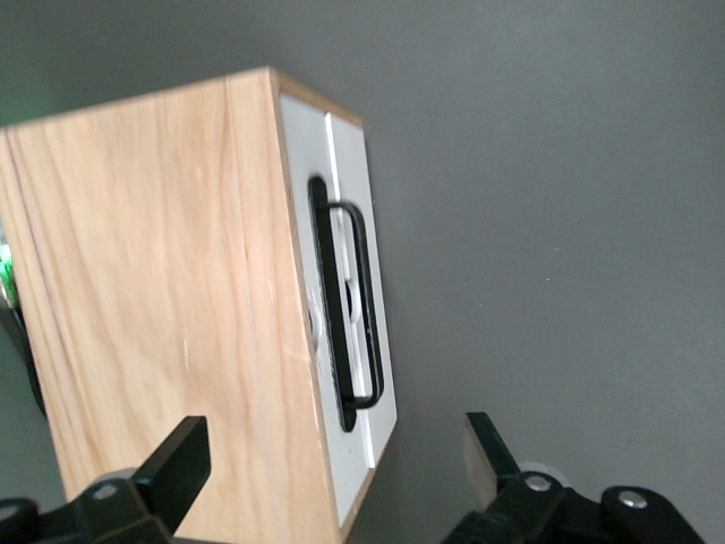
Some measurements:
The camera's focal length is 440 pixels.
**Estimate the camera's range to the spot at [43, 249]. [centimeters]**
34.8cm

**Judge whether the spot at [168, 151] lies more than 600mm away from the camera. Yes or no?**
No

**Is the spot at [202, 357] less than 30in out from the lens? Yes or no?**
Yes

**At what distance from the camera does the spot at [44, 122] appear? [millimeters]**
326mm

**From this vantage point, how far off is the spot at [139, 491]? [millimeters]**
112mm

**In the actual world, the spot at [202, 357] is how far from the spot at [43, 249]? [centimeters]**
16.1cm

